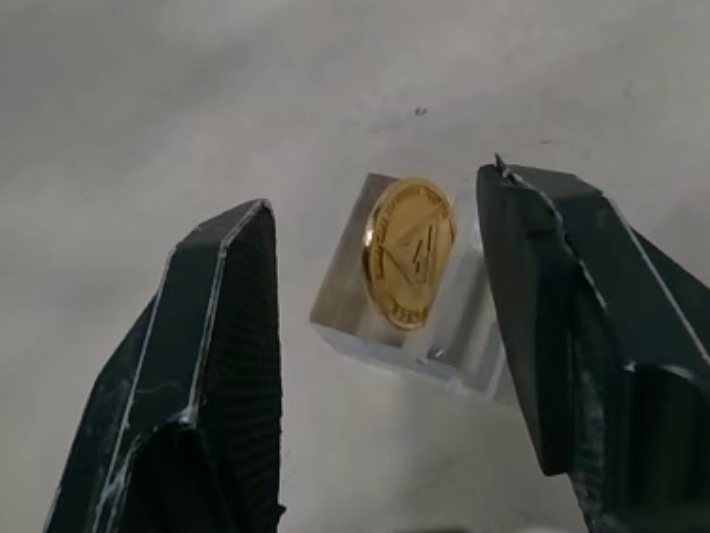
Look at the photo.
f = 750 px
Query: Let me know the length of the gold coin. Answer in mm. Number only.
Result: 20
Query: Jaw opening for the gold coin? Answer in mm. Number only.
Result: 13
